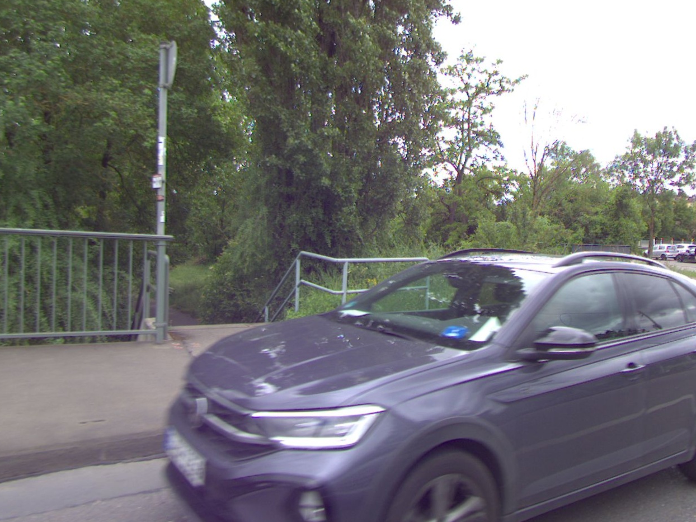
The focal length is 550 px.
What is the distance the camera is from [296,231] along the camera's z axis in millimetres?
11367

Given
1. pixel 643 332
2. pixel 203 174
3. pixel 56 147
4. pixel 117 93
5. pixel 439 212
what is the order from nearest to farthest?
pixel 643 332 < pixel 117 93 < pixel 56 147 < pixel 203 174 < pixel 439 212

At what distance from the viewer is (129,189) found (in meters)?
14.8

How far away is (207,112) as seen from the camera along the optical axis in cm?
1267

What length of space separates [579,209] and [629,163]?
35.8 feet

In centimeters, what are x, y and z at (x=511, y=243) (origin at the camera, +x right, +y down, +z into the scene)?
(473, -50, 1580)

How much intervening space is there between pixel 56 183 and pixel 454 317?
25.0ft

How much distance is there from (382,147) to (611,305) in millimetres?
9078

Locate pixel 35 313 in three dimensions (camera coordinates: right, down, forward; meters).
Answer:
(-4.24, 0.69, 7.65)

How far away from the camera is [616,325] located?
347cm

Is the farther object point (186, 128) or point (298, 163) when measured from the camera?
point (186, 128)

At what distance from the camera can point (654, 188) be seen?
1421 inches

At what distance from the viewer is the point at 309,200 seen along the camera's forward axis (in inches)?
453

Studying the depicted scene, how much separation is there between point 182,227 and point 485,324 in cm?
1168

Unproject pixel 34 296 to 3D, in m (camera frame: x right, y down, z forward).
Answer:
(-4.49, 0.48, 8.06)

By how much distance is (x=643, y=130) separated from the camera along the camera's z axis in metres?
38.0

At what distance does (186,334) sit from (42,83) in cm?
429

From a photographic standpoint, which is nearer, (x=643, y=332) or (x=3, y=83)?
(x=643, y=332)

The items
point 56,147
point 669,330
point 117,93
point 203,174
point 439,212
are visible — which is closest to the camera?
point 669,330

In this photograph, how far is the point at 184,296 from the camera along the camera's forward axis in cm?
4254

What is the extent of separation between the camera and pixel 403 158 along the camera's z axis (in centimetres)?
1234

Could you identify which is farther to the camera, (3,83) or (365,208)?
(365,208)

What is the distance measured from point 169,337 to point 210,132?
281 inches
